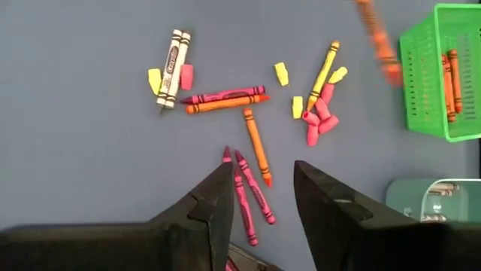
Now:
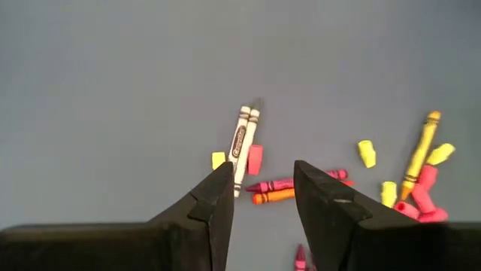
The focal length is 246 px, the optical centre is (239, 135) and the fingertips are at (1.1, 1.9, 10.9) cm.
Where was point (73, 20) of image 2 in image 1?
out of view
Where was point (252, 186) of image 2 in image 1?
[185, 99]
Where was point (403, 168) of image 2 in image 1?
[310, 86]
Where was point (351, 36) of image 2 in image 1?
out of view
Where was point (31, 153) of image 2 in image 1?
out of view
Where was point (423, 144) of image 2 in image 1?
[326, 66]
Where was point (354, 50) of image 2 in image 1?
out of view
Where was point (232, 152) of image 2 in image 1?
[166, 69]
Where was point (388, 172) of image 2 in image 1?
[299, 89]
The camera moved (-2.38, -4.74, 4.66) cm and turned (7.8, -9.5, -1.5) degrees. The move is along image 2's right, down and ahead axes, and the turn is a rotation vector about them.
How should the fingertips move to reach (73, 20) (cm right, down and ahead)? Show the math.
Match in image 1: out of view, so can't triangulate
Estimated depth ≈ 22.6 cm
Right of the camera ≈ -15.5 cm
Down from the camera ≈ -10.6 cm
From the fingertips = (right, down, depth) - fingertips = (-15.5, -10.6, 22.6) - (1.1, 1.9, 10.9) = (-16.6, -12.5, 11.7) cm
Between the fingers? no
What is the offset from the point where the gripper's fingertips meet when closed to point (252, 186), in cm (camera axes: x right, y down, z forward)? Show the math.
Match in image 1: (185, 99)
Lens distortion: small
Corrected for the turn = (185, 99) rotated by (-7.8, 9.5, 1.5) degrees = (228, 132)
Parallax in y = 132 - 186 = -54 px
Pixels from centre = 132 - 135 = -3 px
Depth = (focal length × move down - pixels from centre × move ahead) / parallax = (246 × (-4.74) - (-3) × 4.66) / (-54) = (-1166.04 - (-13.98)) / (-54) = -1152.06 / (-54) = 21.3 cm
Right of the camera = (x - centre x) × depth / focal length = (252 - 239) × 21.3 / 246 = 1.1 cm
Down from the camera = (y - centre y) × depth / focal length = (186 - 135) × 21.3 / 246 = 4.4 cm
From the fingertips = (right, down, depth) - fingertips = (1.1, 4.4, 21.3) - (1.1, 1.9, 10.9) = (0.0, 2.5, 10.4) cm
Between the fingers? no
